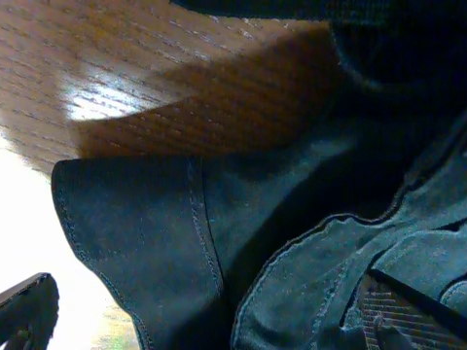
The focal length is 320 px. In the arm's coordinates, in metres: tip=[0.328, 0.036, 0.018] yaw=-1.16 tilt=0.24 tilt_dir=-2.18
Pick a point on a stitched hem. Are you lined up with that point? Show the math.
Stitched hem: at (198, 209)
Spot straight below the gripper: (194, 257)
Error right in the picture ≈ 0.002 m
Error up in the picture ≈ 0.018 m
Picture right, in the arm's axes = (cos(yaw), sin(yaw)) = (cos(-1.16), sin(-1.16)) = (0.399, -0.917)
Picture up, in the arm's axes = (-sin(yaw), cos(yaw)) = (0.917, 0.399)
Move = error right · picture right + error up · picture up = 0.002 · (0.399, -0.917) + 0.018 · (0.917, 0.399) = (0.017, 0.005) m
New position = tip + move = (0.328, 0.036) + (0.017, 0.005) = (0.345, 0.041) m
Distance to move = √(0.017² + 0.005²) = 0.018 m
Lined up (within 0.02 m)? 0.018 < 0.02, so yes
